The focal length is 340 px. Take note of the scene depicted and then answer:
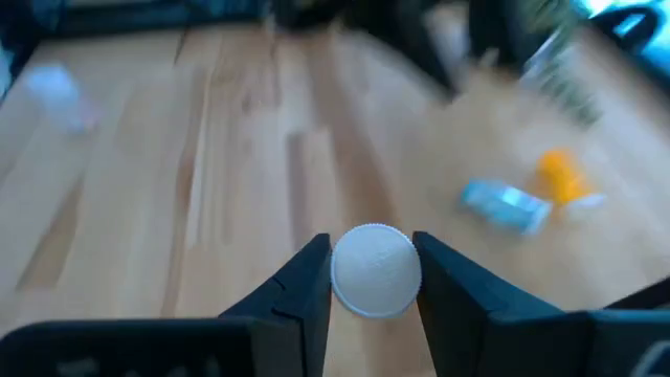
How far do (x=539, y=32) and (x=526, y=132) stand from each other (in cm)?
10.9

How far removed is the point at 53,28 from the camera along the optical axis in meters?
0.435

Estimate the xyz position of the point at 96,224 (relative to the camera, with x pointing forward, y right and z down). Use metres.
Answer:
(0.286, -0.208, 0.030)

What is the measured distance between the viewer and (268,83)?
1.284ft

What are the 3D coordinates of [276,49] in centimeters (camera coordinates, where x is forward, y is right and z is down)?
(43.0, -8.2, -17.8)

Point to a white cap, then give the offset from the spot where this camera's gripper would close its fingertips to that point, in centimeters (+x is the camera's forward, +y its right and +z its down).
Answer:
(376, 270), offset (-1.7, -0.1, 0.4)

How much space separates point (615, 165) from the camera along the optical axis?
12.30 inches

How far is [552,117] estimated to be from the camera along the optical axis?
0.350 metres

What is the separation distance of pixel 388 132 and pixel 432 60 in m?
0.152

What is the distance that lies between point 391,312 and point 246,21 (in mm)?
483

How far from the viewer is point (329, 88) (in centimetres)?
38.3

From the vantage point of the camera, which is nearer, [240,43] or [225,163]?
[225,163]

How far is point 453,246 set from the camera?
26.9 cm

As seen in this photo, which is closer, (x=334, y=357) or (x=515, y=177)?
(x=334, y=357)

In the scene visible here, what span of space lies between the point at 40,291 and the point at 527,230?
1.241 feet

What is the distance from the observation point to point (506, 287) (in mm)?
70

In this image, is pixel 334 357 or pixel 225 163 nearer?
pixel 334 357

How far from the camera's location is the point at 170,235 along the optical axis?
27.9 cm
